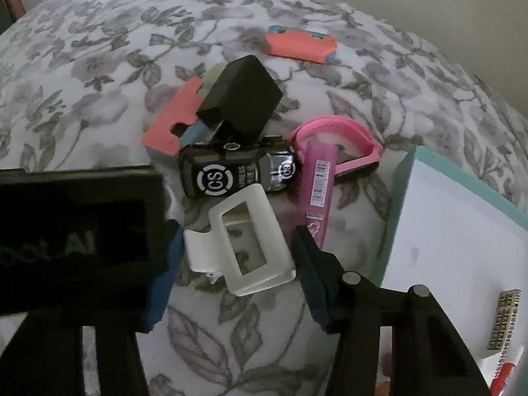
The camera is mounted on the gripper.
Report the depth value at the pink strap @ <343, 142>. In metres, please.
0.18 metres.
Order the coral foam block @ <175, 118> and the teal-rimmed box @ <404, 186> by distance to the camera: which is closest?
The teal-rimmed box.
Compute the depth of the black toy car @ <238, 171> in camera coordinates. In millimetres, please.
135 millimetres.
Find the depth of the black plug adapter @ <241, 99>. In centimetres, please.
15 centimetres.
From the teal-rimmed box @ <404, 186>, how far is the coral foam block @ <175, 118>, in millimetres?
159 millimetres.
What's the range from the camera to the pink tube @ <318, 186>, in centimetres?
14 centimetres.
